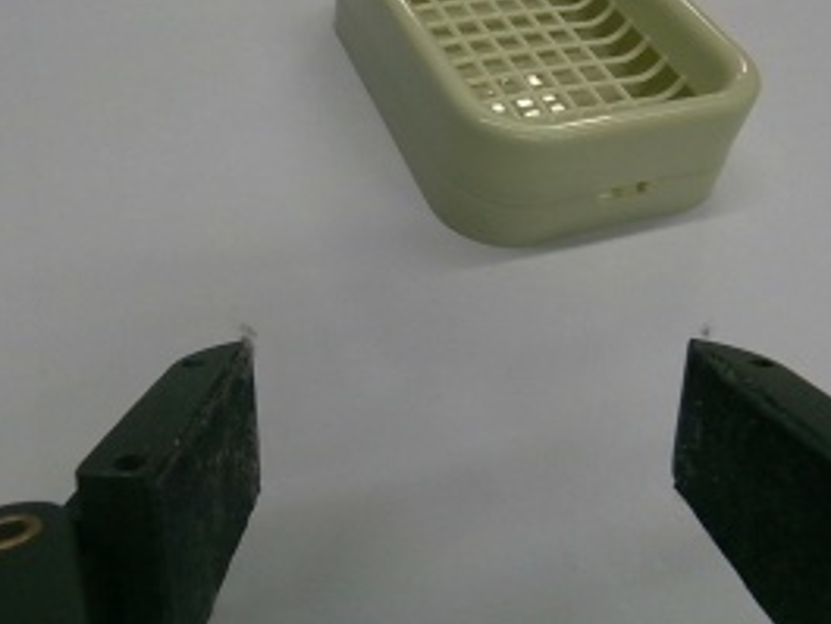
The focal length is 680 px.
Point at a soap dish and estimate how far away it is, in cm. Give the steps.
Pixel: (562, 86)
Edges: (381, 108), (747, 108)
Size in the image = 747 - 381 = 366 px
Actual size ≈ 9.5 cm
Depth = focal length * actual size / size in the image = 680 * 9.5 / 366 = 17.7 cm
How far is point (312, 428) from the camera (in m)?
0.140
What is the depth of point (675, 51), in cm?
18.9
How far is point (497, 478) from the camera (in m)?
0.137
